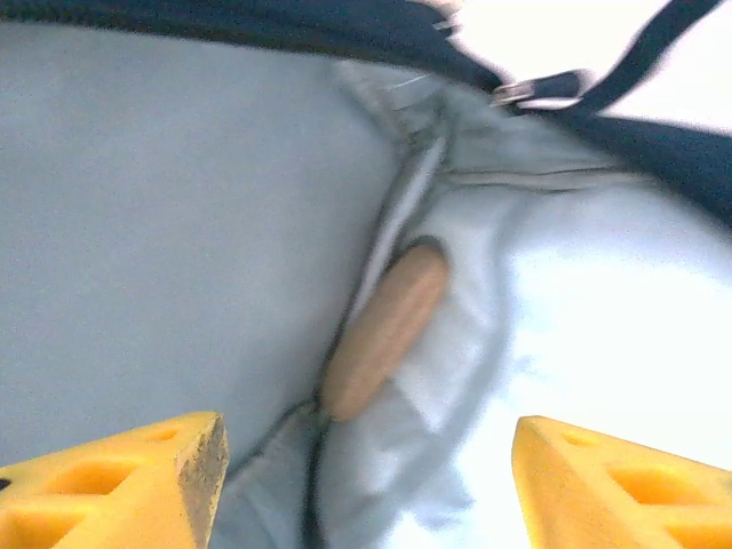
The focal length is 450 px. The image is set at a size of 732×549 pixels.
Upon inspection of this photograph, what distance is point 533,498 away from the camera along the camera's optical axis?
8.4 cm

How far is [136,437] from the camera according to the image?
0.078 meters

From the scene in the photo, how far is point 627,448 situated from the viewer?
0.248ft

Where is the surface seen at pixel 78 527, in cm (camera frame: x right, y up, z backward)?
(-3.5, -3.1, -5.5)

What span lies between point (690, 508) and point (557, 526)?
21 millimetres

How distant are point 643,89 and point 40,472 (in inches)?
15.15

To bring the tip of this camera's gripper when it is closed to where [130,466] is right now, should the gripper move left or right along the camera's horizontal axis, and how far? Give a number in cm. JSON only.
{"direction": "left", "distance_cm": 3.8}

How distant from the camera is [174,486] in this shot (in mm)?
72

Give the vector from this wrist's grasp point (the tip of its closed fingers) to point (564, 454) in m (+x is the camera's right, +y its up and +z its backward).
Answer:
(0.032, 0.004, 0.020)

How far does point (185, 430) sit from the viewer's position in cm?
8.1

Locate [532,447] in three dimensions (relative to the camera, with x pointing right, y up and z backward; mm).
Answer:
(32, -33, -85)

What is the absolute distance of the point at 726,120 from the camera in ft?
0.901

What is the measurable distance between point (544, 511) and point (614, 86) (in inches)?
13.27

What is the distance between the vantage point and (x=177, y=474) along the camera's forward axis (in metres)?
0.073

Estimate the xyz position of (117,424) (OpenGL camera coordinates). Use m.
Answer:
(-0.111, -0.068, -0.200)

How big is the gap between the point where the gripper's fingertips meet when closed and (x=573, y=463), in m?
0.040

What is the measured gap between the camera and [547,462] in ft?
0.257

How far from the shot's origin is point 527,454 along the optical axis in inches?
3.43

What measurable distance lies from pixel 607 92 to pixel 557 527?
0.338 meters

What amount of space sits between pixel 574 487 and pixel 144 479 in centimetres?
6.5
